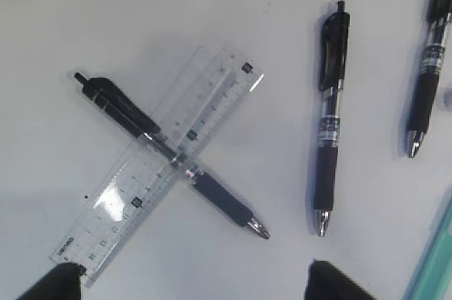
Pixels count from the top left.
Say whether the ruler is left of the gripper.
=> no
Along the gripper's forward direction, how far do the fingertips have left to the black pen at 335,27? No need to be exact.
=> The gripper's remaining advance to be level with the black pen at 335,27 is 19 centimetres.
With 30 centimetres more along my pointing direction, would I still be short of the mint-green pen at 446,249?
=> no
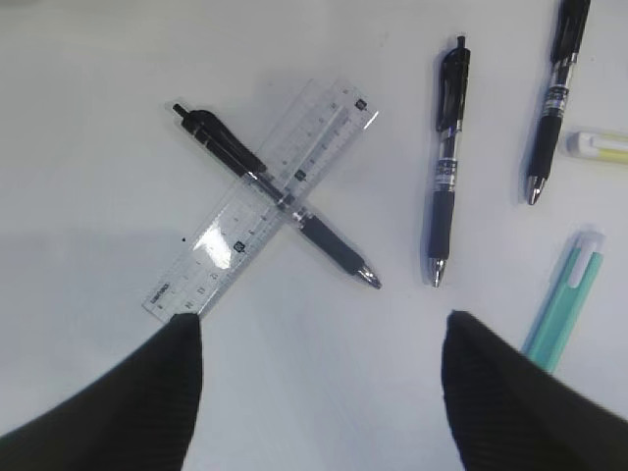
Say whether the black pen at 454,68 is left of the gripper.
=> no
Along the gripper's forward direction, how far do the fingertips have left to the mint-green pen at 544,348? No need to be exact.
=> The gripper's remaining advance to be level with the mint-green pen at 544,348 is 13 centimetres.
With 41 centimetres more along my pointing direction, would I still be short of the ruler?
=> no
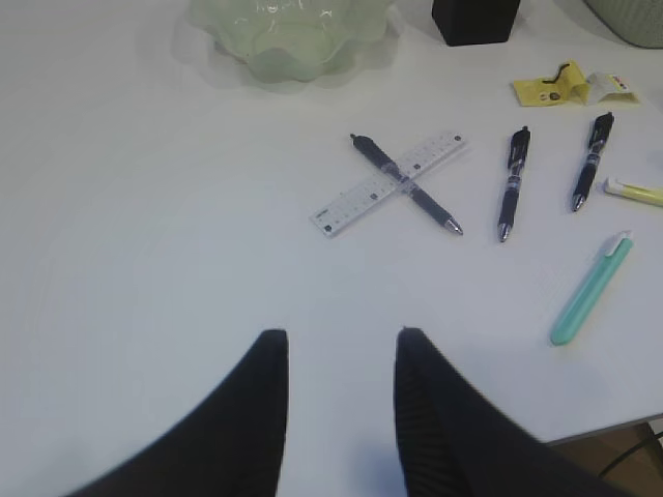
Say whether the black pen at 363,144 is left of the gripper.
=> no
Along the gripper's forward direction, how far do the fingertips have left to the black pen at 363,144? No need to be exact.
=> The gripper's remaining advance to be level with the black pen at 363,144 is 37 centimetres.
